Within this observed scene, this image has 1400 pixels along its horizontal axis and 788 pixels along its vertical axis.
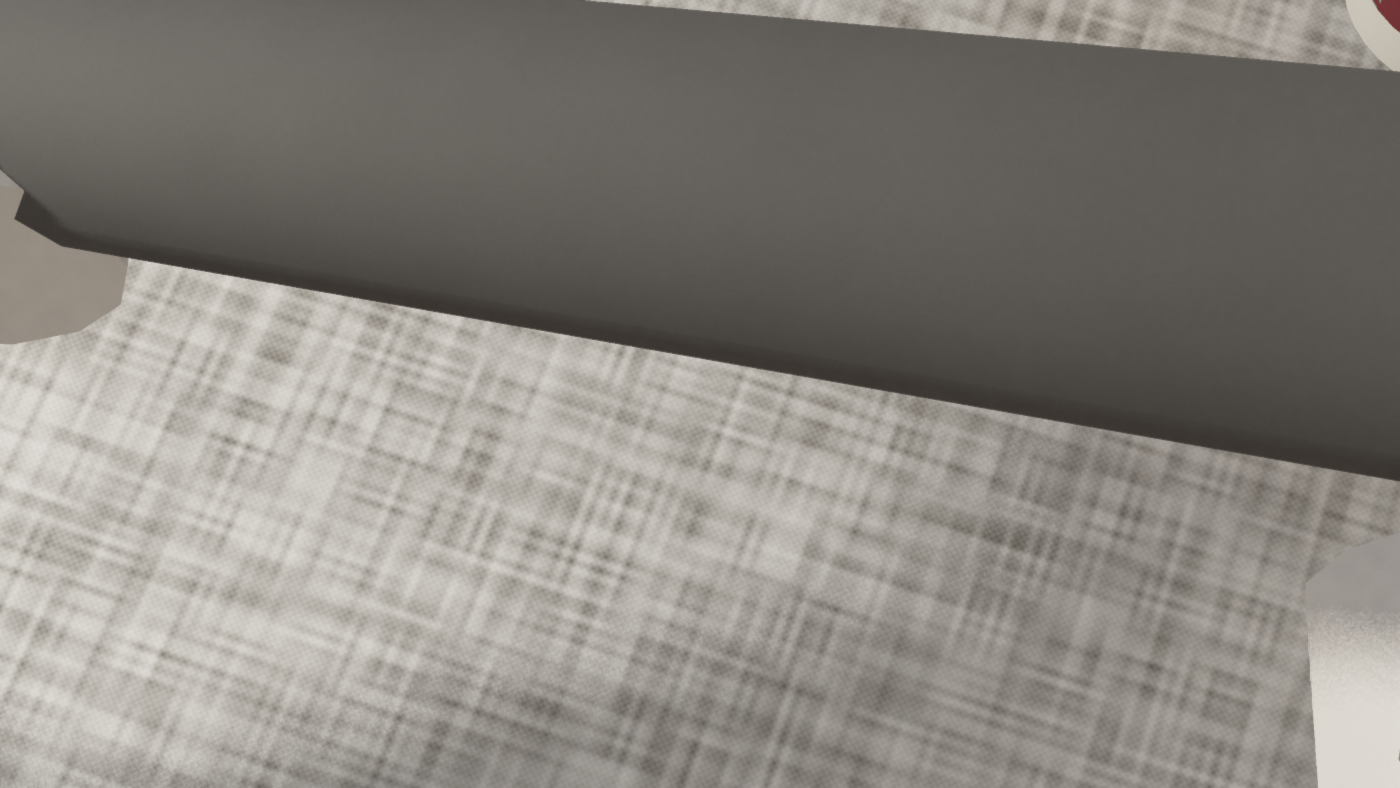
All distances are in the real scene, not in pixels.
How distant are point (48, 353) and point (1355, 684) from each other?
34.9cm

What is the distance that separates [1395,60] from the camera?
0.73 metres

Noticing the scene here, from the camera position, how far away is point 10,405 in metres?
0.69

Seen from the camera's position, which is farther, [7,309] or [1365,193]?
[7,309]

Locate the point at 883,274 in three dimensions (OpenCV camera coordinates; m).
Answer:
(0.024, -0.016, 0.385)

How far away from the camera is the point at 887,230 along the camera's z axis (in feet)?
1.25

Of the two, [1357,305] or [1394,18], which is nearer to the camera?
[1357,305]

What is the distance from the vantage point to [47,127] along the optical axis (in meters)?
0.48

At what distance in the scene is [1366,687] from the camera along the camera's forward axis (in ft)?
1.53

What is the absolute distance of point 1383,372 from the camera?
0.34m

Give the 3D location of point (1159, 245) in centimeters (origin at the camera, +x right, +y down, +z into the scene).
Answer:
(5.6, -1.8, 35.9)

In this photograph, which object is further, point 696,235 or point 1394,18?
point 1394,18

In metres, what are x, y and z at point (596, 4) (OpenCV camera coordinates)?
(-0.015, -0.058, 0.434)

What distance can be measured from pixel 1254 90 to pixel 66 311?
0.825ft

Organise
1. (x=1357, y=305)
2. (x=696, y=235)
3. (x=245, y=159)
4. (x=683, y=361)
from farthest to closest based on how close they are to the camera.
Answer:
(x=683, y=361)
(x=245, y=159)
(x=696, y=235)
(x=1357, y=305)

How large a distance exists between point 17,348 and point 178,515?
0.06 m

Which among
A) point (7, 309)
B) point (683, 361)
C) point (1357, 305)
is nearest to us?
point (1357, 305)

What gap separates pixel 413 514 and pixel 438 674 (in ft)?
0.13

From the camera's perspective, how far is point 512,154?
0.42 metres

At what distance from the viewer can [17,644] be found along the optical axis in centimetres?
66.3

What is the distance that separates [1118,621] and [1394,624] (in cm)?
20.6

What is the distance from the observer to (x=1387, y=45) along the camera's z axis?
2.401 feet

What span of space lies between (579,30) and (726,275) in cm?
4.9
